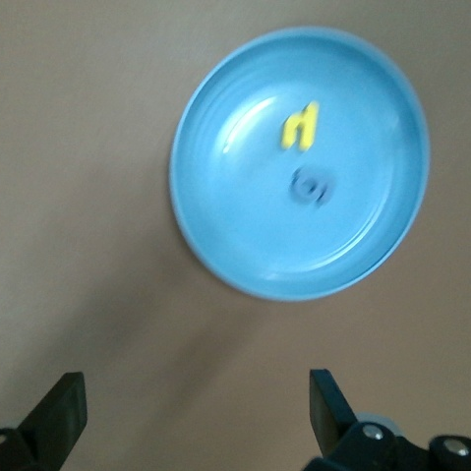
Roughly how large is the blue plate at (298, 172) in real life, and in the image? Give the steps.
Physical size ~ 19.9 cm
Edge pixels: (202, 261), (396, 67)
Size in pixels = sqrt((396 - 202)**2 + (261 - 67)**2) = 274 px
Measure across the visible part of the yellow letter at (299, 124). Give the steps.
Physical size ~ 2.4 cm
Edge pixels: (284, 123), (316, 126)
Size in pixels = sqrt((316 - 284)**2 + (126 - 123)**2) = 32 px
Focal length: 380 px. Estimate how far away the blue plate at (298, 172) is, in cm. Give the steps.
Distance = focal length * physical size / size in pixels = 380 * 19.9 / 274 = 27.6 cm
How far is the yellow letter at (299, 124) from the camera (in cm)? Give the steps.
Distance = focal length * physical size / size in pixels = 380 * 2.4 / 32 = 28.5 cm
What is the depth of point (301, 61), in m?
0.28
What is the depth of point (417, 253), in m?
0.34
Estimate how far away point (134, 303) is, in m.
0.31
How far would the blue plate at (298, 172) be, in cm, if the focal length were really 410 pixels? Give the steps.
Distance = focal length * physical size / size in pixels = 410 * 19.9 / 274 = 29.8 cm
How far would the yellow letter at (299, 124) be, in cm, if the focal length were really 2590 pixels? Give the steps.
Distance = focal length * physical size / size in pixels = 2590 * 2.4 / 32 = 194.2 cm
